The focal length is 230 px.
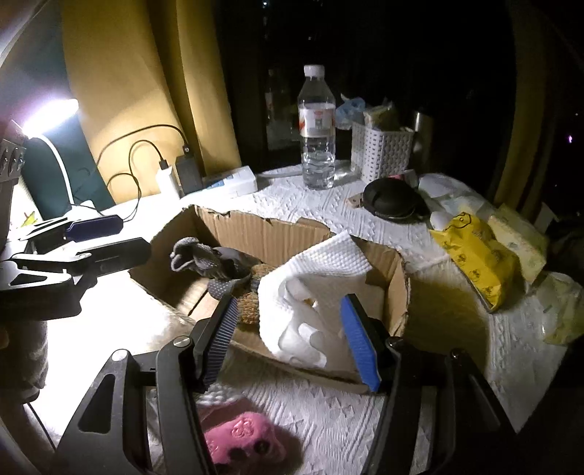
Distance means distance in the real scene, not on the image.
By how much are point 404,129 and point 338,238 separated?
0.308 meters

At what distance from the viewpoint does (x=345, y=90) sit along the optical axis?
391mm

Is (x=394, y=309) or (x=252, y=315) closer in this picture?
(x=394, y=309)

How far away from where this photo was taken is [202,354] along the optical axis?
7.0 cm

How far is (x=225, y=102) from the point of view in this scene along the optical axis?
33.2 centimetres

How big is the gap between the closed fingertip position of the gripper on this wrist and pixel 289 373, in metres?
0.103

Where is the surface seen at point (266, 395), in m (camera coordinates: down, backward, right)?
(0.141, -0.165, -0.020)

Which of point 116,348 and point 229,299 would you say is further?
point 116,348

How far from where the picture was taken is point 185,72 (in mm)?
252

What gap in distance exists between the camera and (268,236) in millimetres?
249

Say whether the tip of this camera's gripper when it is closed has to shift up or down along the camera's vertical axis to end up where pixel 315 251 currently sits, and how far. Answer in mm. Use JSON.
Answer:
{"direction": "up", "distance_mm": 24}

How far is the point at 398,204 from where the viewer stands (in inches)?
11.98

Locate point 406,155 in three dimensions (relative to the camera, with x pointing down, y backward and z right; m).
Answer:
(-0.161, -0.374, 0.228)

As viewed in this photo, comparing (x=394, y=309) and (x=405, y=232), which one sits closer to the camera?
(x=394, y=309)

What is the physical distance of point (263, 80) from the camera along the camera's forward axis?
38.3 centimetres

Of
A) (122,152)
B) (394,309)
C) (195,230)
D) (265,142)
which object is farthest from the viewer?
(265,142)

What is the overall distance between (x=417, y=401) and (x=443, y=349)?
19.5 centimetres

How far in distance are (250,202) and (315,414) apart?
0.333 m

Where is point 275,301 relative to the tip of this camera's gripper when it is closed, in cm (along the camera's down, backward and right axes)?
(0.8, -2.5, -1.1)

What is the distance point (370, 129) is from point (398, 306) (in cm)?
31.2

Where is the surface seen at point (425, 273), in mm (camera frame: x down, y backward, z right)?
(45, -250, 175)

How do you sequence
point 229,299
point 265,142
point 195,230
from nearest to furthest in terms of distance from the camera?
point 229,299 < point 195,230 < point 265,142

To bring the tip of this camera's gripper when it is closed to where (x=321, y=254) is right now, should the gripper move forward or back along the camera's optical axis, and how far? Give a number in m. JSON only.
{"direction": "forward", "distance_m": 0.076}

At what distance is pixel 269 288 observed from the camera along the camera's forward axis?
164 mm

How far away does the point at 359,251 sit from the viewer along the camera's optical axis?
20.7cm

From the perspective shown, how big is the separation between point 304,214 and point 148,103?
0.328 meters

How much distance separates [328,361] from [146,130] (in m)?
0.425
